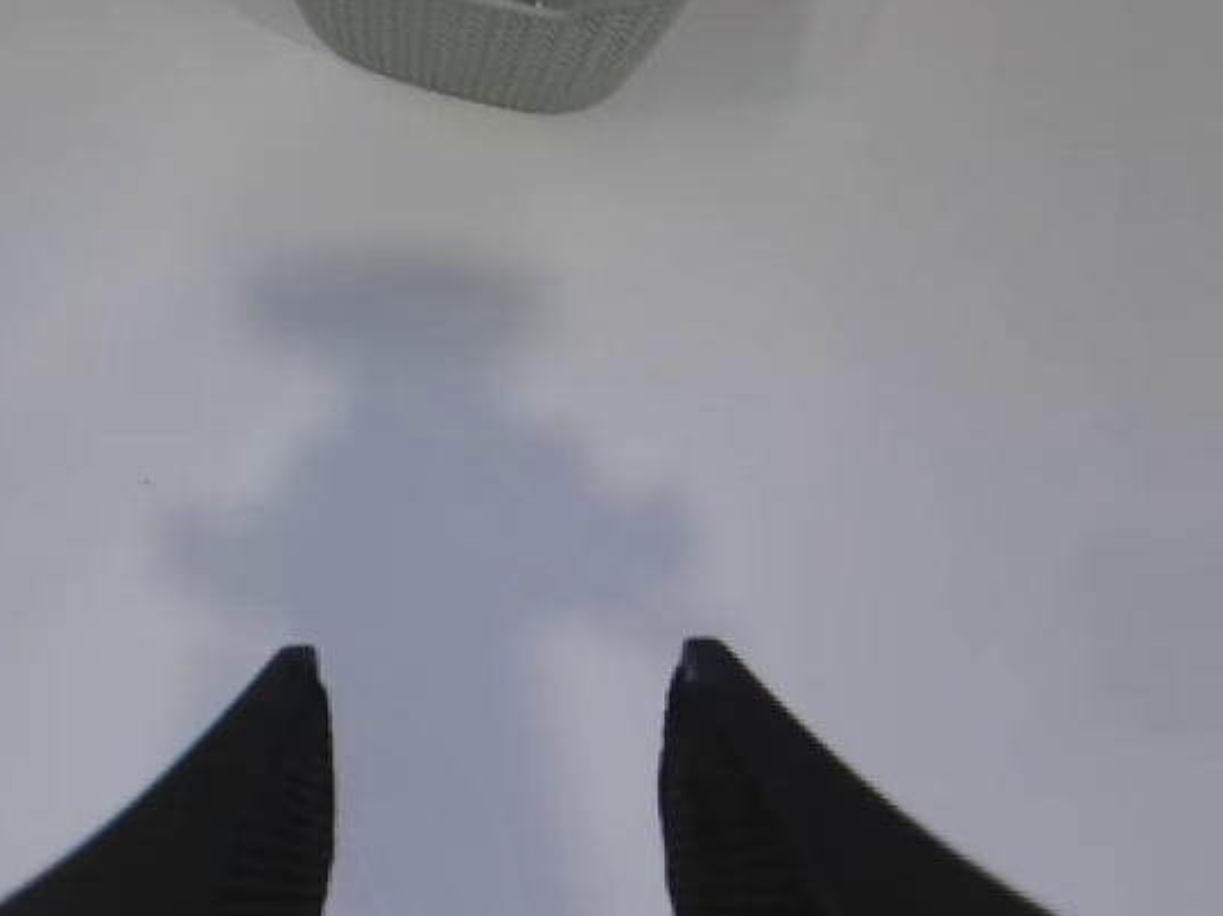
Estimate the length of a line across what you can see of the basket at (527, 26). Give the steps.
True size ≈ 12.9 cm
Edges: (313, 27), (665, 27)
Apparent size = 665 - 313 = 352 px
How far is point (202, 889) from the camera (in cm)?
7.4
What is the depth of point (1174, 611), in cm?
39.9
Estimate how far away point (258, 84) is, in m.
0.411
